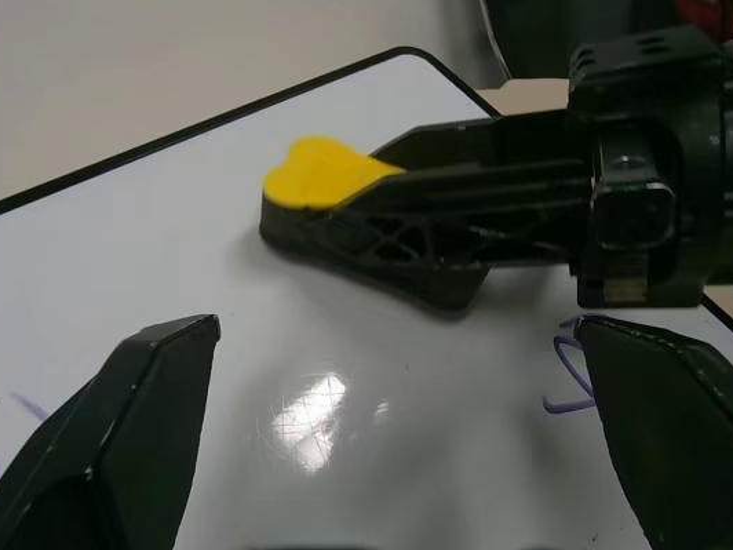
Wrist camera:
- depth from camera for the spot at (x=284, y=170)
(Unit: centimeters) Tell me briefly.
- The range from the camera to the spot at (x=284, y=170) is 16.2 cm.
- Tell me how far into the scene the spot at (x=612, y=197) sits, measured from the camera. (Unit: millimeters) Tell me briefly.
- The spot at (x=612, y=197) is at a depth of 106 mm.
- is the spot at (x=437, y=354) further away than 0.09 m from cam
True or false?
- True
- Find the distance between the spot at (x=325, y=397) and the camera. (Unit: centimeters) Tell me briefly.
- Seen from the camera, the spot at (x=325, y=397) lies at a depth of 14.9 cm.
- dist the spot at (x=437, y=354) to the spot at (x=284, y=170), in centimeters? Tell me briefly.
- A string stretched from the spot at (x=437, y=354) to the spot at (x=284, y=170) would measure 7.3 cm.
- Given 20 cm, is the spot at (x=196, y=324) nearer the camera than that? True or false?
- True
